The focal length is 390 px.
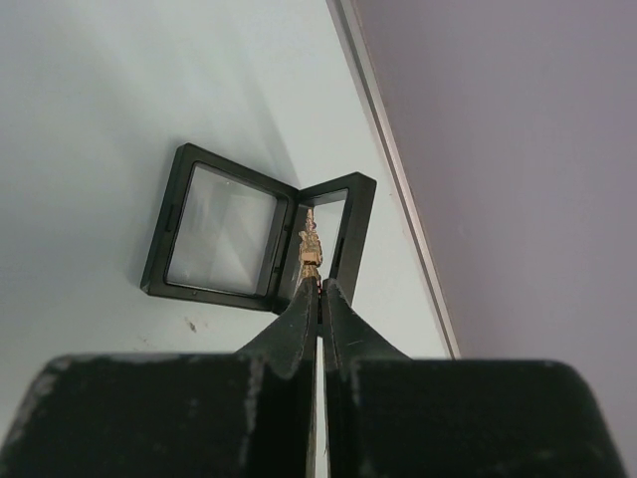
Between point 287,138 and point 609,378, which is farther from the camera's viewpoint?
point 609,378

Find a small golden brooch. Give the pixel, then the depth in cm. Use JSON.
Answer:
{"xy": [311, 250], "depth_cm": 14.7}

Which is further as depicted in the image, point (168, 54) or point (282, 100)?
point (282, 100)

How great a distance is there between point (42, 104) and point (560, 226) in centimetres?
34.6

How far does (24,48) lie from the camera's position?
140 mm

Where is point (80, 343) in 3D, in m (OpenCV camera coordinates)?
(-0.099, 0.041, 0.158)

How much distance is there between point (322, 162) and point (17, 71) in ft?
0.507

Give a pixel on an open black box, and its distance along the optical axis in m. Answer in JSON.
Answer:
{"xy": [230, 234], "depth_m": 0.200}

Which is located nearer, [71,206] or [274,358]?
[274,358]

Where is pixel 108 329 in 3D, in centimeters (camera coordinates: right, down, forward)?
(-9.1, 3.7, 16.5)

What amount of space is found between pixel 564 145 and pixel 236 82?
23.1 cm

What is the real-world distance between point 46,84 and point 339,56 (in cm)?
16.9

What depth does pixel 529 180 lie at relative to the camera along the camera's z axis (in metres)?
0.307

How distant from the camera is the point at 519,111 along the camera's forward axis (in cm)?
28.1

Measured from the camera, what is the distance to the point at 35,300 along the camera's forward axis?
14.6 centimetres

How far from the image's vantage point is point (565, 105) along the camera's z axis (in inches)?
10.22

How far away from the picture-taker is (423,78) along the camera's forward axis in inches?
12.21

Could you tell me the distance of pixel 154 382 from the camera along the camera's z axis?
0.109 ft

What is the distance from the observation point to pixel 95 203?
0.520ft
